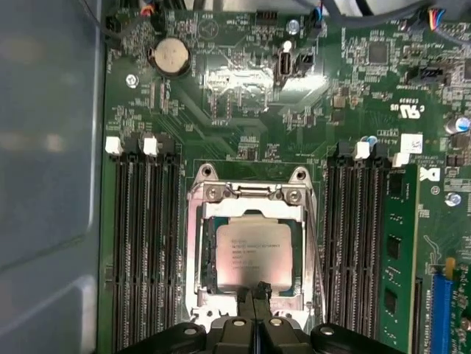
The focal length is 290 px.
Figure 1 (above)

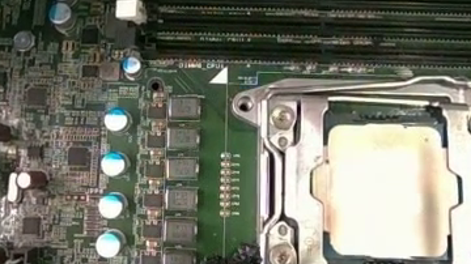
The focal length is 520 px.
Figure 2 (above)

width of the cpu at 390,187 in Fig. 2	4.9 cm
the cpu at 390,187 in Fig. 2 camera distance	17.2 cm
